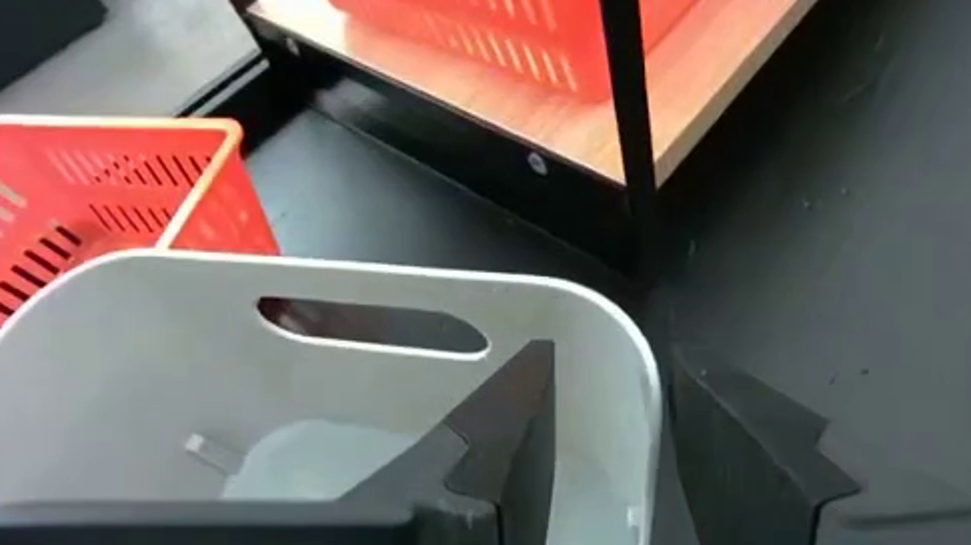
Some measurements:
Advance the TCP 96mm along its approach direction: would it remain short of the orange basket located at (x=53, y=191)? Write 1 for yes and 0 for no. 1
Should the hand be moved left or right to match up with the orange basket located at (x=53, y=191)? Left
